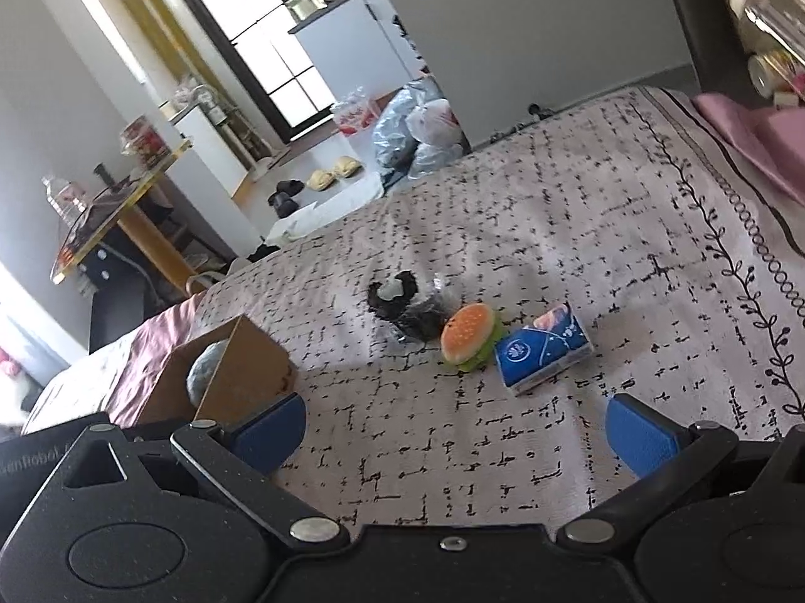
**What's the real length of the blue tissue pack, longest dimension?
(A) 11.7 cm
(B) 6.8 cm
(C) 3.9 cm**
B

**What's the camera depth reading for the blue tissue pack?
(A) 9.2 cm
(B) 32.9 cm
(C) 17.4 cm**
B

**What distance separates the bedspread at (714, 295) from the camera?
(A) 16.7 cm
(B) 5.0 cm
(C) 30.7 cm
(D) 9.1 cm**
C

